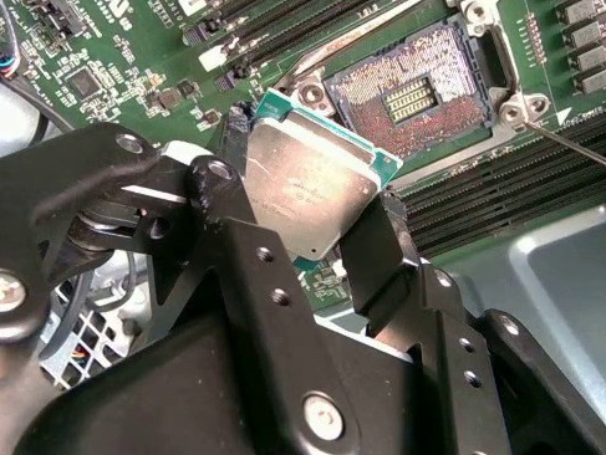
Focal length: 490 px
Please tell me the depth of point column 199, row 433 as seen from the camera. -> Approximately 6.2 cm
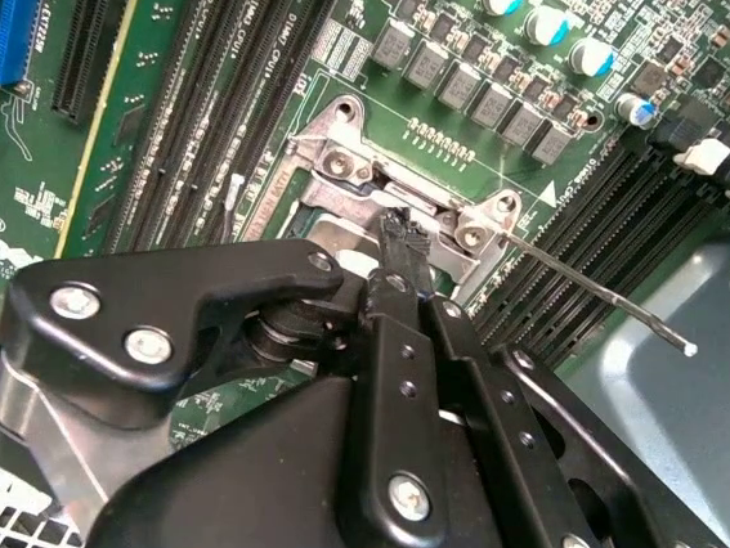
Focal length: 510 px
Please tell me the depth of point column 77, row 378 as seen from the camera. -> Approximately 6.5 cm
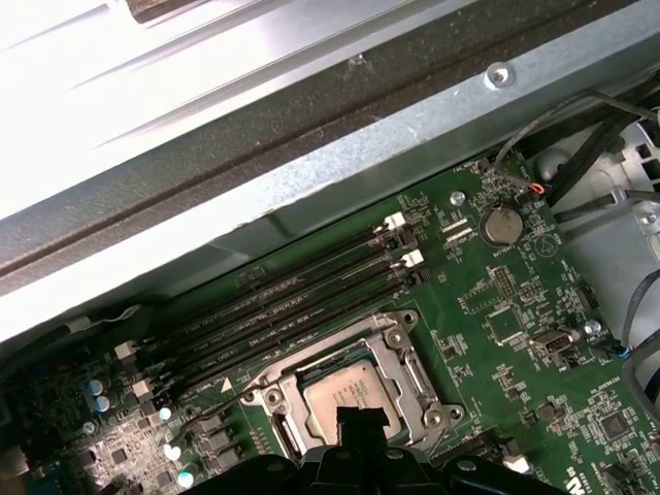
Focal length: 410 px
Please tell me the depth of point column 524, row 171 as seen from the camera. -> Approximately 22.3 cm
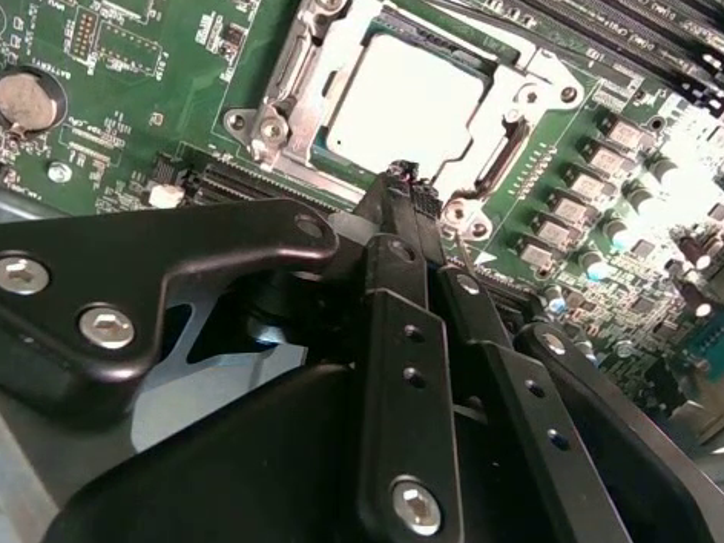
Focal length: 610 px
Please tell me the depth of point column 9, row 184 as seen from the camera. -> Approximately 21.9 cm
